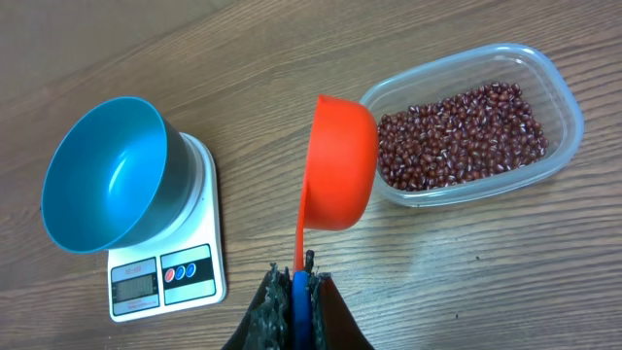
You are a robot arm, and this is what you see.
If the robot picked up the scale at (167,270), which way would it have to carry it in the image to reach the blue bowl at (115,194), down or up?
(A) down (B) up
(B)
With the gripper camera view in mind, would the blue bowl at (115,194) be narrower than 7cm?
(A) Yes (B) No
(B)
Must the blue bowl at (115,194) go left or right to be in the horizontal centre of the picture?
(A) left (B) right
(B)
